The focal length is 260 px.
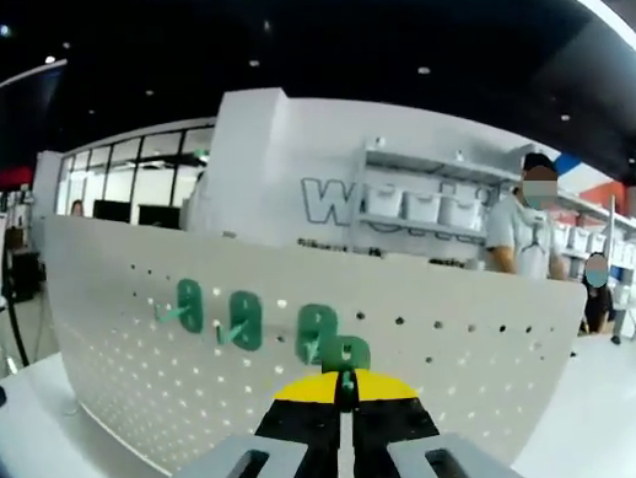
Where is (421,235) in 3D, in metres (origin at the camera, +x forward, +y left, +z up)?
(2.516, -1.056, 0.043)

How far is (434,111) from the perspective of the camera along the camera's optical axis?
93.91 inches

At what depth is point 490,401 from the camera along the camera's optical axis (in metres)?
0.142

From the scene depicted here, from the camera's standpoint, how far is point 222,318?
0.586 feet

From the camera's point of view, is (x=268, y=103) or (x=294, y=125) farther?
(x=294, y=125)

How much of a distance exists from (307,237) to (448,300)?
256.7 centimetres

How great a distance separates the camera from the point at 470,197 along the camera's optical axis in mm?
2391

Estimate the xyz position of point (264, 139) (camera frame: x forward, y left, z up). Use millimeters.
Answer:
(2507, 563, 1019)

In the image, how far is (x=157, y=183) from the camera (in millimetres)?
3574

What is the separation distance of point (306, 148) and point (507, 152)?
2246mm

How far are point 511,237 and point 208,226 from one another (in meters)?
2.583

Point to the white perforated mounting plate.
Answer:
(120, 352)

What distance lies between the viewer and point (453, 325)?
14.8 cm

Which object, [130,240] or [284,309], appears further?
[130,240]

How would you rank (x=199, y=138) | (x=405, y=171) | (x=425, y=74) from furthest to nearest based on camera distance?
(x=199, y=138) > (x=405, y=171) > (x=425, y=74)

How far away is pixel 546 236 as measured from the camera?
967 mm

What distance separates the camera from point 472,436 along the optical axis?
5.68 inches

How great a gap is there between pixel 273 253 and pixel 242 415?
0.484ft
